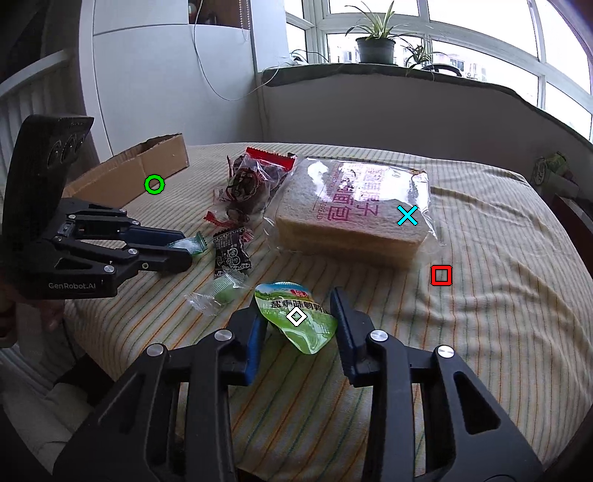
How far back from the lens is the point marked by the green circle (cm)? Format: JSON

{"estimate_cm": 31.8}

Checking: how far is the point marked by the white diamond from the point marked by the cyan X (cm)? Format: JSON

{"estimate_cm": 8.5}

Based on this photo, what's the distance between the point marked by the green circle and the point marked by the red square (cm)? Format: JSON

{"estimate_cm": 40.0}

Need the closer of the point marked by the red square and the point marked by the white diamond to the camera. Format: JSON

{"estimate": "point marked by the white diamond"}

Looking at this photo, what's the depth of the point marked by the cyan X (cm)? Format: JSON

{"estimate_cm": 12.3}

